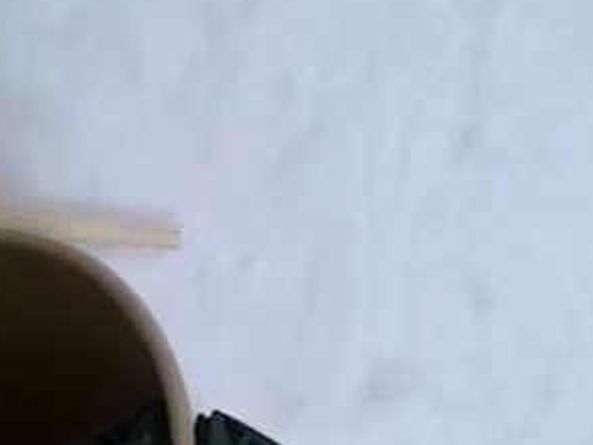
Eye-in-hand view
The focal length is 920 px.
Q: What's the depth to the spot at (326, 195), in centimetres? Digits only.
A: 20.2
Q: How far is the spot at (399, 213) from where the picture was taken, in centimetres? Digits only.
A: 20.6
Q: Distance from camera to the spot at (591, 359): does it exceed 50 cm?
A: Nope.
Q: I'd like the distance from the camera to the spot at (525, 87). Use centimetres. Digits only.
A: 21.1
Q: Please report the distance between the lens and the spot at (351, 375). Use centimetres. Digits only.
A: 20.6
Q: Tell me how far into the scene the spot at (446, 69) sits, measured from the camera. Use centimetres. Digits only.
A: 20.7
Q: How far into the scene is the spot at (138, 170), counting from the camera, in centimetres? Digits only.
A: 19.3
